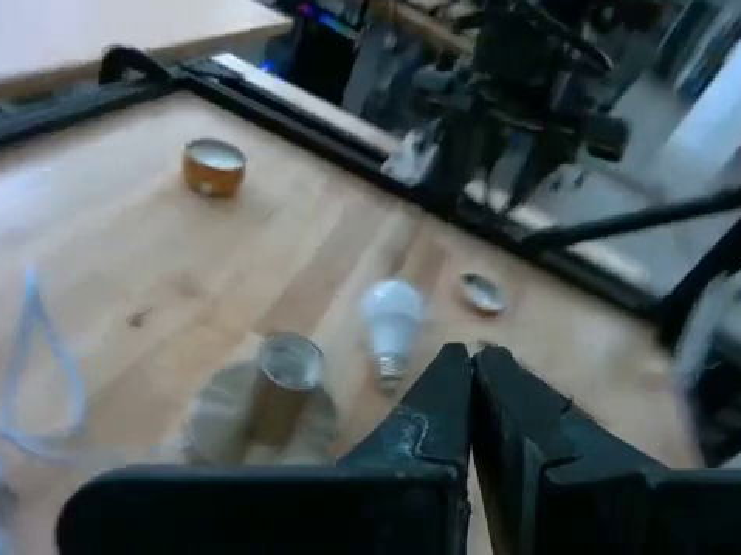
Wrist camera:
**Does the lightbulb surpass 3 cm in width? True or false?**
True.

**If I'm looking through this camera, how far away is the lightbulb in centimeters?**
The distance from the camera to the lightbulb is 43 cm.

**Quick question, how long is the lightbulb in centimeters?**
Lengthwise, the lightbulb comes in at around 7 cm.

